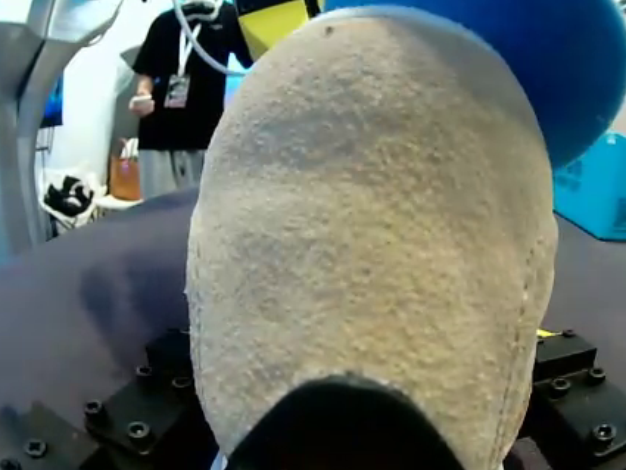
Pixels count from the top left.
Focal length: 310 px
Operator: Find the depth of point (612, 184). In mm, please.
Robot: 246 millimeters
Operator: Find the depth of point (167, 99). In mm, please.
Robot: 984 millimeters
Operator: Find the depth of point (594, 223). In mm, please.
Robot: 284 millimeters
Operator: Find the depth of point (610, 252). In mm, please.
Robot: 233 millimeters
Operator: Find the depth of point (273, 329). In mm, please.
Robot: 48 millimeters
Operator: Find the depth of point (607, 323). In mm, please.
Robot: 132 millimeters
